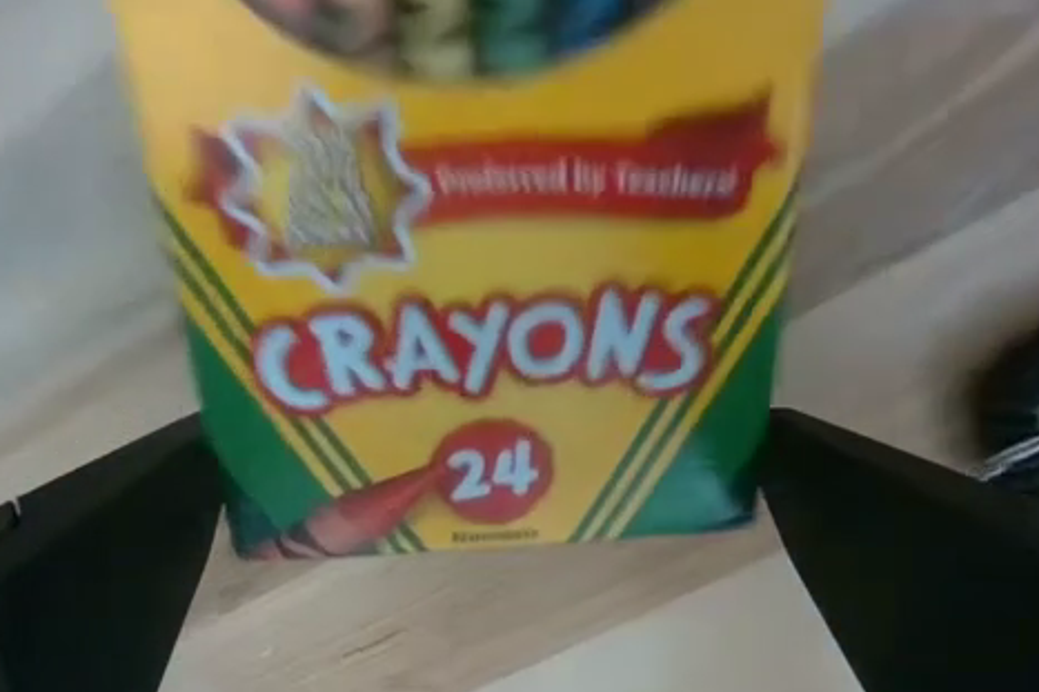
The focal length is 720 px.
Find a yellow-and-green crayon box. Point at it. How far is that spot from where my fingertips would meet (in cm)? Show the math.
Where the fingertips would meet: at (502, 440), depth ≈ 11.0 cm
Yellow-and-green crayon box: at (472, 96), depth ≈ 7.2 cm
Ahead = object depth - fingertip depth = 7.2 - 11.0 = -3.8 cm
Right of the fingertips ≈ -0.6 cm
Down from the fingertips ≈ -4.1 cm
Distance = √(ahead² + right² + down²) = √((-3.8)² + (-0.6)² + (-4.1)²) = 5.6 cm
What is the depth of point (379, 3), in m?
0.07
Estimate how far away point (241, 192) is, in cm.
7.6
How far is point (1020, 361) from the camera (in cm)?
11.6
